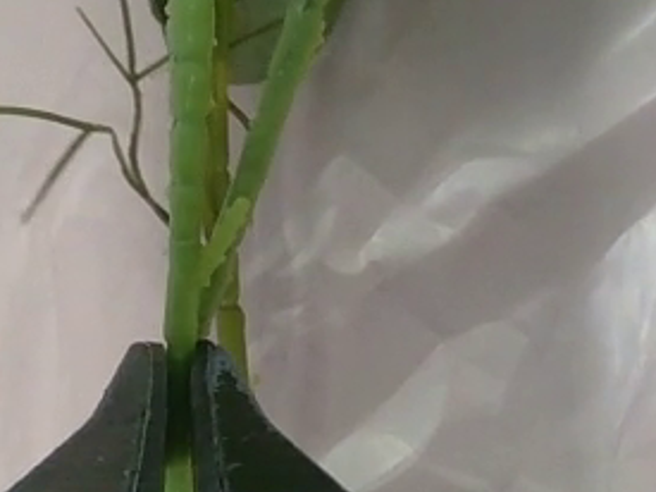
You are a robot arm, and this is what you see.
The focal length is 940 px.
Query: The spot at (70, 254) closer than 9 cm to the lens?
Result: no
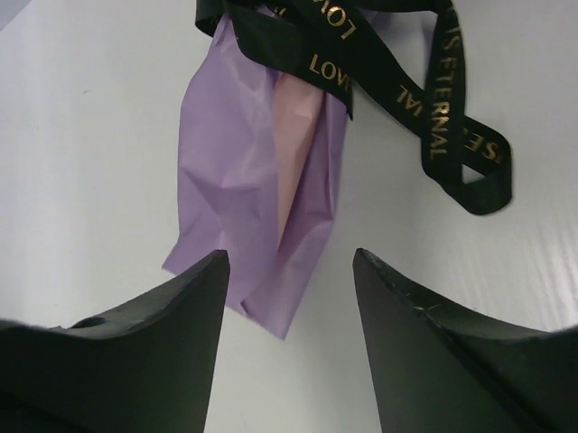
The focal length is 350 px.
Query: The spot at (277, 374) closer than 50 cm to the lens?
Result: yes
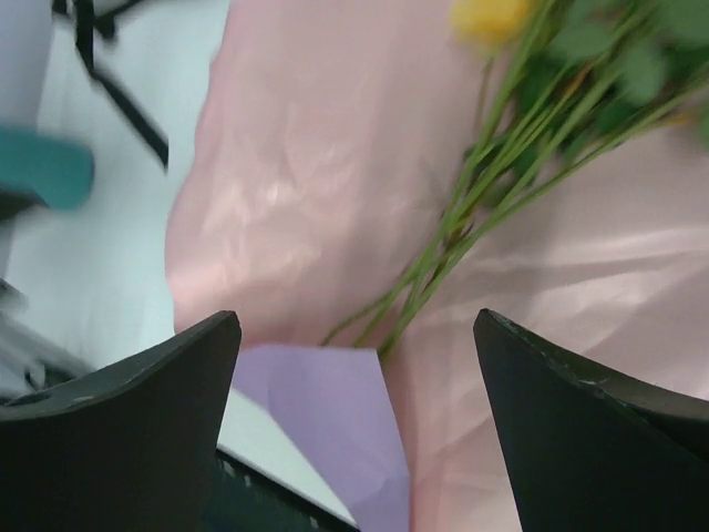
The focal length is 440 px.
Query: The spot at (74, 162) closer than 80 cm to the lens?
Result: yes
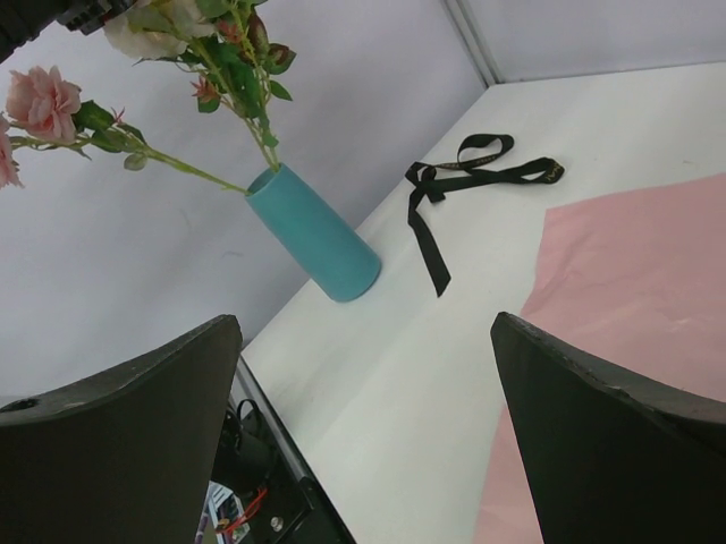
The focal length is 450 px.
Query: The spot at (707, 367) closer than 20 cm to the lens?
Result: no
